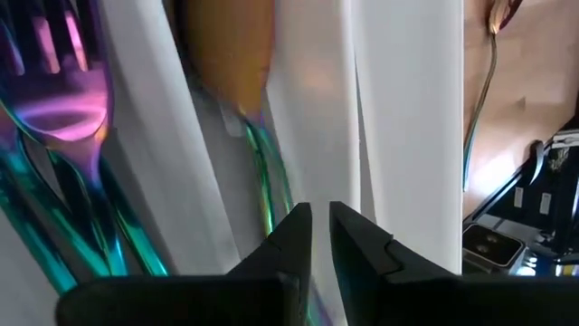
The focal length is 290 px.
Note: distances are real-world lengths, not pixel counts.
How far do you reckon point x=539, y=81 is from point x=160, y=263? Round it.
45 cm
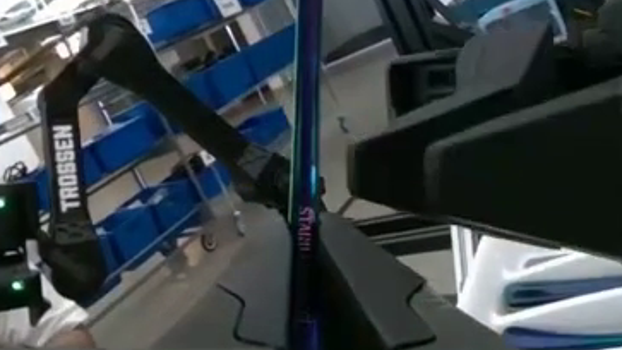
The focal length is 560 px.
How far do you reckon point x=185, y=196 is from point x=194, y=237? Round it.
28 cm
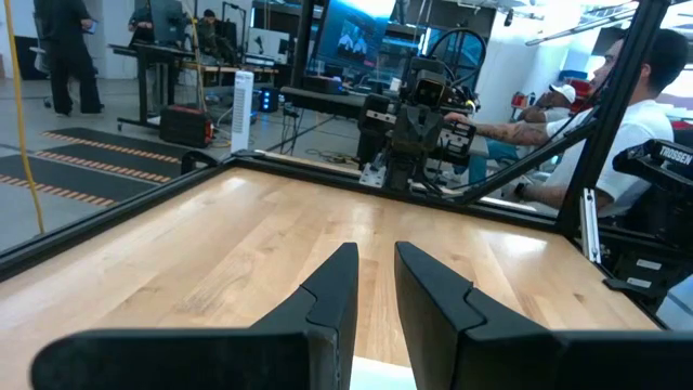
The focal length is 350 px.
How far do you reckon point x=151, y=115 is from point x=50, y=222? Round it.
252 cm
